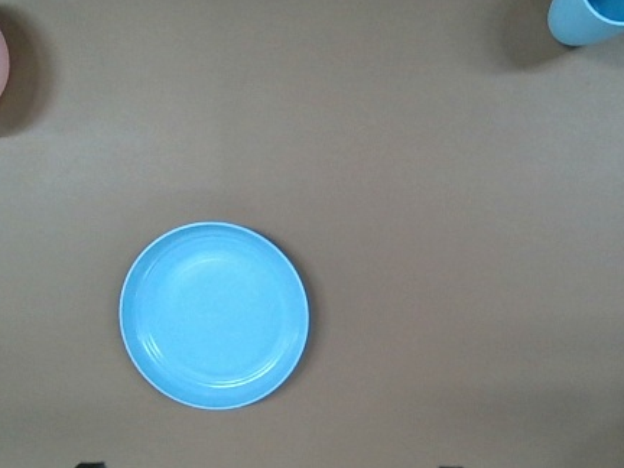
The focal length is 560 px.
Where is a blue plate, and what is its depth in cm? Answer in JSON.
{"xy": [214, 314], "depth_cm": 60.0}
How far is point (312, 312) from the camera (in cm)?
59.9
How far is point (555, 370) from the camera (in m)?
0.596
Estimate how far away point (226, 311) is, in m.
0.599
